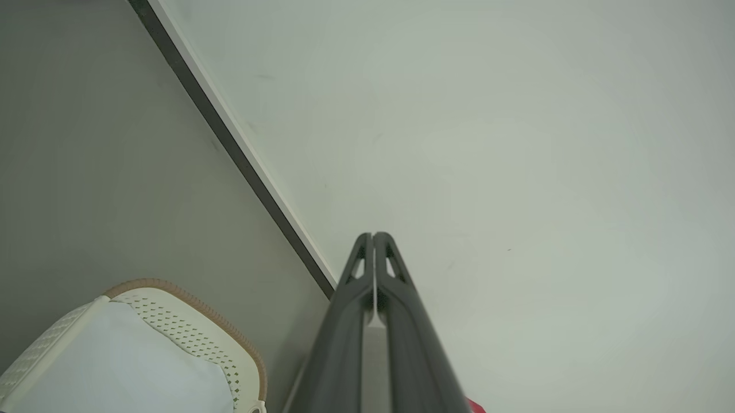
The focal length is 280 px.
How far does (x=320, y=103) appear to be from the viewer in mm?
616

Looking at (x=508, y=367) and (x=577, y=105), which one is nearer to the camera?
(x=577, y=105)

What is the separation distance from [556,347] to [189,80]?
52.93 inches

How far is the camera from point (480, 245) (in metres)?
0.764

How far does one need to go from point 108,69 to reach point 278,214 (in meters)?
0.465

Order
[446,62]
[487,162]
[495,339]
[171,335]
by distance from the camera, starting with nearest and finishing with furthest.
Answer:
[171,335], [446,62], [487,162], [495,339]

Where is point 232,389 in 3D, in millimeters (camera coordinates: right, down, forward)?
(-234, 297, 475)

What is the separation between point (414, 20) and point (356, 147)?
0.897 feet

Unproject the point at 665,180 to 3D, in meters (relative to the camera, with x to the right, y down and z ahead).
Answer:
(0.658, -0.082, 0.589)

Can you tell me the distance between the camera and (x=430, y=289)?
34.81 inches

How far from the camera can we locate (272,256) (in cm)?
77.7

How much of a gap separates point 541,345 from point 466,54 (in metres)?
0.963

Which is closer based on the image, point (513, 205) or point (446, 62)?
point (446, 62)

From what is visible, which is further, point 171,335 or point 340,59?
point 340,59

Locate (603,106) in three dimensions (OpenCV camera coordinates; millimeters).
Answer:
(463, -219, 534)

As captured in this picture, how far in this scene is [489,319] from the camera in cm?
92.2

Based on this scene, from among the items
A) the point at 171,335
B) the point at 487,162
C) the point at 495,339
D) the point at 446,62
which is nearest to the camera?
the point at 171,335

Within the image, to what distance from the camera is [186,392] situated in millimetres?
433

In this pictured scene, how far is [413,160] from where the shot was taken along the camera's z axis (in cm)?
65.8

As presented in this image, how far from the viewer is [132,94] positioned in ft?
1.704

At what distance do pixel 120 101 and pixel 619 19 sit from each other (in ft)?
2.946

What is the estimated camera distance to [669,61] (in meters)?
0.472

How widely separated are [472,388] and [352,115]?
3.902ft
